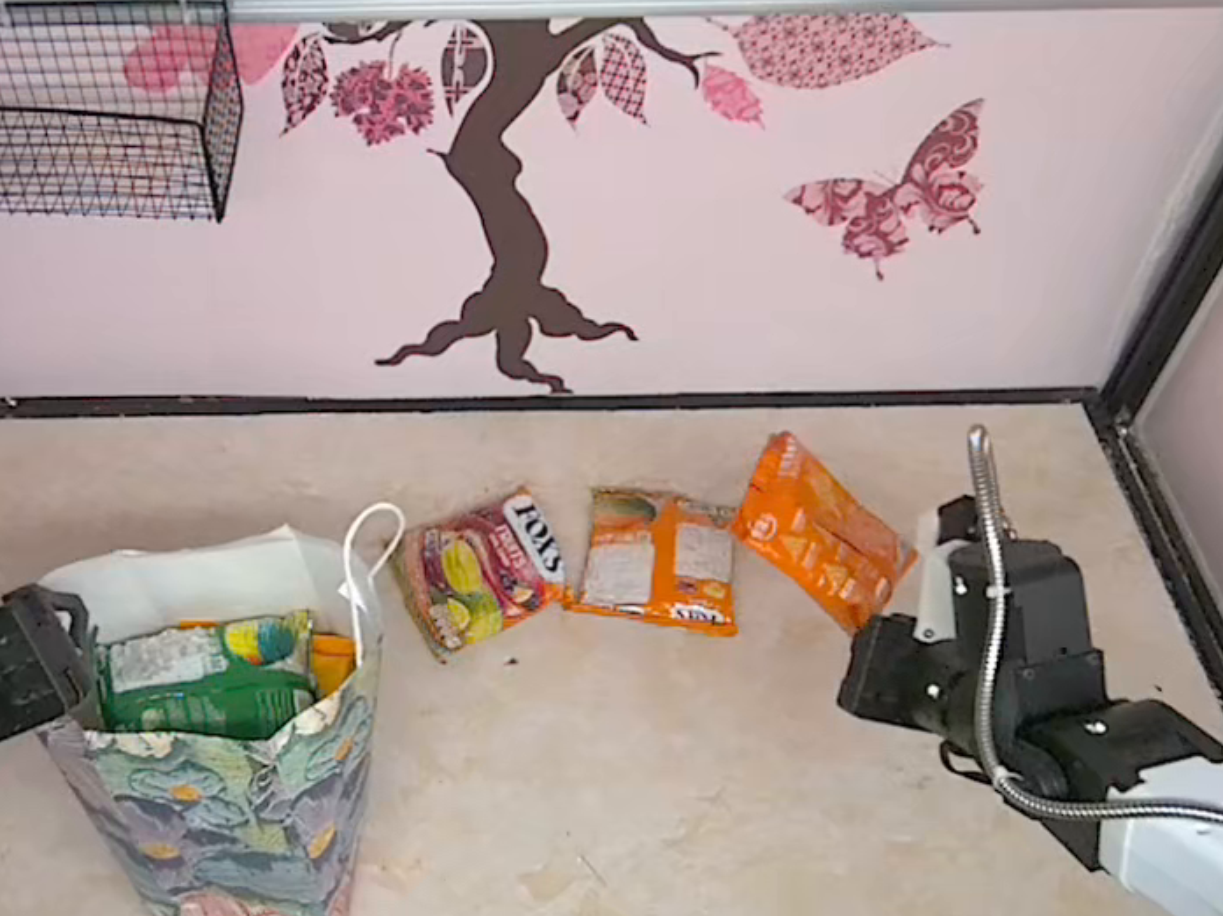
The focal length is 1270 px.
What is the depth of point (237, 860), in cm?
79.8
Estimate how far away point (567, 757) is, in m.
1.007
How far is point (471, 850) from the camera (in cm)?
95.0
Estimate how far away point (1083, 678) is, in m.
0.661
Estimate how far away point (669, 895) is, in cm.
92.4
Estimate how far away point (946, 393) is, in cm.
125.1
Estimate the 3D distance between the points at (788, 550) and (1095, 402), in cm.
59.1
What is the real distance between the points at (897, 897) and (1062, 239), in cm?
63.6
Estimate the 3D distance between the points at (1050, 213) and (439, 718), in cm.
72.0
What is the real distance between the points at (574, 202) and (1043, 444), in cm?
50.7
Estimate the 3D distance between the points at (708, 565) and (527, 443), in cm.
23.5
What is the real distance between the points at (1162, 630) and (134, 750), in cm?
85.4
